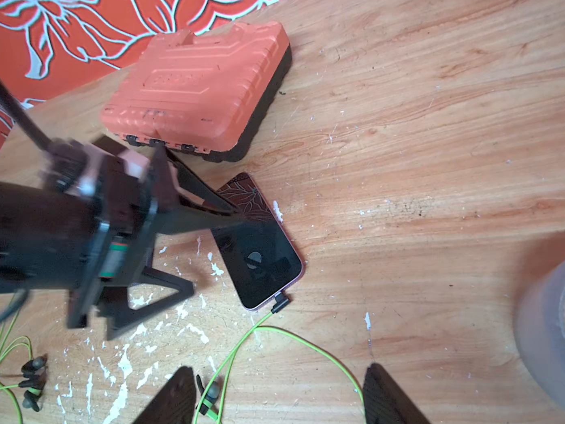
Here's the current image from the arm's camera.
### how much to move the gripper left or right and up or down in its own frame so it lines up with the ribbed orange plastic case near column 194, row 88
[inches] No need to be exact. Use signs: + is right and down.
[-5, -3]

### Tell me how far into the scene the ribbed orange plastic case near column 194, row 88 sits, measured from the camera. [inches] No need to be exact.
14

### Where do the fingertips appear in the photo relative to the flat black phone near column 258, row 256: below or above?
below

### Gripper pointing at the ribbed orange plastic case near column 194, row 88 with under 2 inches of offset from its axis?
no

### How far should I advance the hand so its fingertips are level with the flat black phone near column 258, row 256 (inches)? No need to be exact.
7

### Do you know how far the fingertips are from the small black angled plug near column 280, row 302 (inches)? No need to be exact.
6

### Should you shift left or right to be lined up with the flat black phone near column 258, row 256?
left

